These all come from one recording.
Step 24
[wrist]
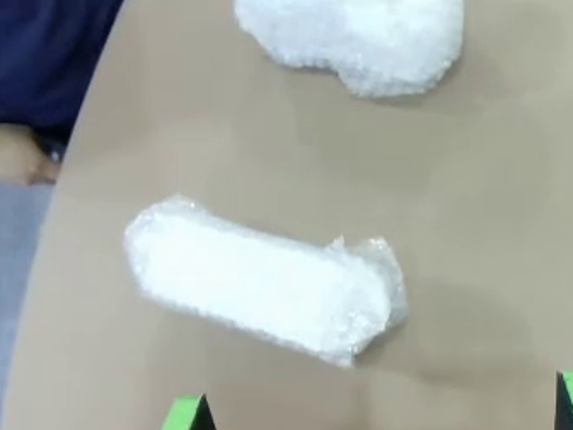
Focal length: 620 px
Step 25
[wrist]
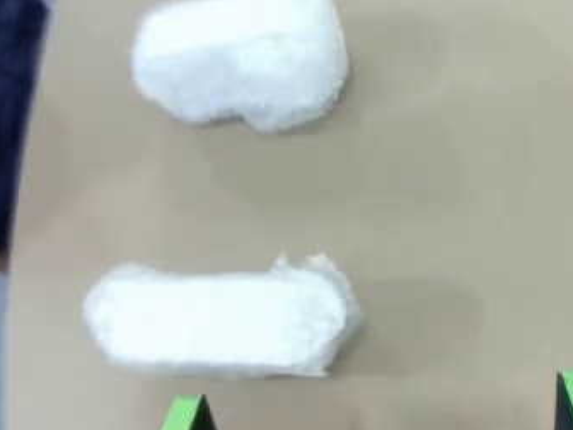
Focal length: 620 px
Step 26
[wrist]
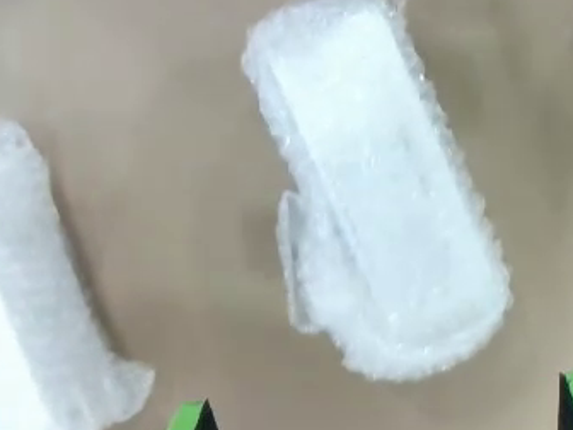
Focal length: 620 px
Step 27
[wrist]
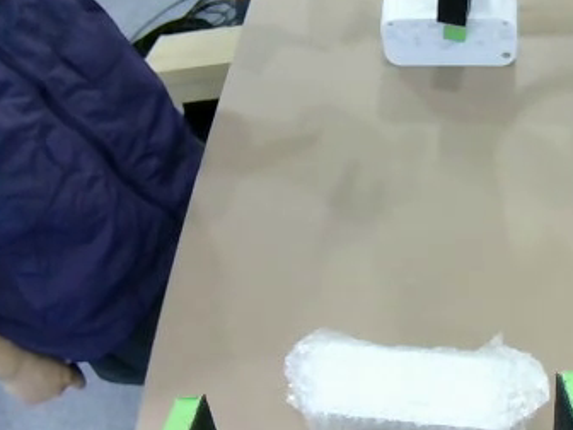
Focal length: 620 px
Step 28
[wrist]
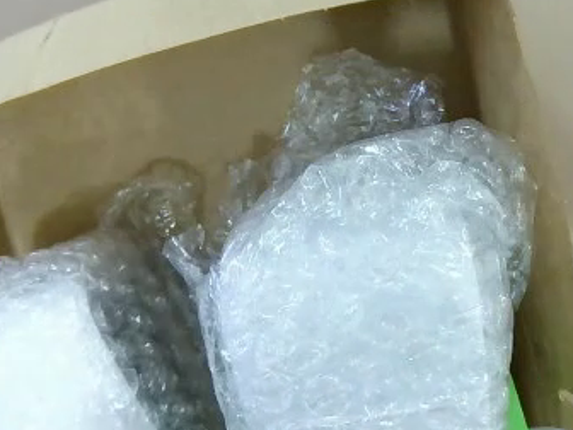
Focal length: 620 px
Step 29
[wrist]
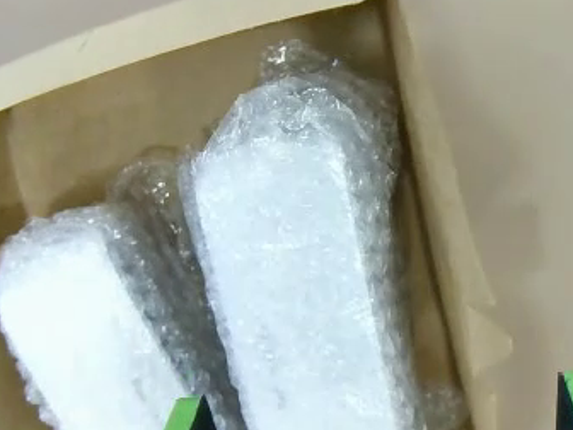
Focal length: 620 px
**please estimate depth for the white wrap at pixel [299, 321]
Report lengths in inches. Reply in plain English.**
In camera coordinates, the white wrap at pixel [299, 321] has a depth of 7.5 inches.

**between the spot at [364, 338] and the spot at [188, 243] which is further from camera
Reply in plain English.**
For the spot at [364, 338] versus the spot at [188, 243], the deeper object is the spot at [188, 243].

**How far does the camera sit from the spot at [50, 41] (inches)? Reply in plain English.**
The range from the camera to the spot at [50, 41] is 10.4 inches.

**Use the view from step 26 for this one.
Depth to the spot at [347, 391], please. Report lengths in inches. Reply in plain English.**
The camera is separated from the spot at [347, 391] by 12.8 inches.

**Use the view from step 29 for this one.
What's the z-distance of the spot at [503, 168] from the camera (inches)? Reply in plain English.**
Relative to the camera, the spot at [503, 168] sits at a depth of 9.6 inches.

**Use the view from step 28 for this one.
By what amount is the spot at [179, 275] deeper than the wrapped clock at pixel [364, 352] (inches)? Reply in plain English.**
Taking the wrapped clock at pixel [364, 352] as the reference, the spot at [179, 275] is farther away by 3.7 inches.

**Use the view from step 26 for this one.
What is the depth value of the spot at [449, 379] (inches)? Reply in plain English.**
The spot at [449, 379] lies at roughly 12.4 inches from the camera.

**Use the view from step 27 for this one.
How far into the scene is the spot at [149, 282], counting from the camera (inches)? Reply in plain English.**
The picture puts the spot at [149, 282] at a depth of 27.4 inches.

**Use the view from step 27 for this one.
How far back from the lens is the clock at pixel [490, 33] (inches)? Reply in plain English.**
Along the camera's viewing axis, the clock at pixel [490, 33] is 22.2 inches out.

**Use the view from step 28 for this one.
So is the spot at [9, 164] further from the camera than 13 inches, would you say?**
No.

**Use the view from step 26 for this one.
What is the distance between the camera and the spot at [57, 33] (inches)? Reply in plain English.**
Relative to the camera, the spot at [57, 33] sits at a depth of 12.6 inches.

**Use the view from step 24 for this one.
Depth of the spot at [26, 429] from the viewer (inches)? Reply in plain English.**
The distance between the camera and the spot at [26, 429] comes out to 18.7 inches.

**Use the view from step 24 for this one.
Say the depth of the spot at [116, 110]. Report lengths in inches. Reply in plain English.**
The distance from the camera to the spot at [116, 110] is 20.3 inches.

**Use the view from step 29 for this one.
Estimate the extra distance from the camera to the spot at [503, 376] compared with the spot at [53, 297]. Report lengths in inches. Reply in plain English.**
Along the optical axis, the spot at [503, 376] is offset behind the spot at [53, 297] by 2.5 inches.

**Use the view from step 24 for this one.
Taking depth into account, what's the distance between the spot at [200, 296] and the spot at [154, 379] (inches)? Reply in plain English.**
Measured in 3D, the distance from the spot at [200, 296] to the spot at [154, 379] is 4.8 inches.

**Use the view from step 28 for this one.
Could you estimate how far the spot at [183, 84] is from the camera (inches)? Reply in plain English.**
As far as I can tell, the spot at [183, 84] is 8.0 inches from the camera.

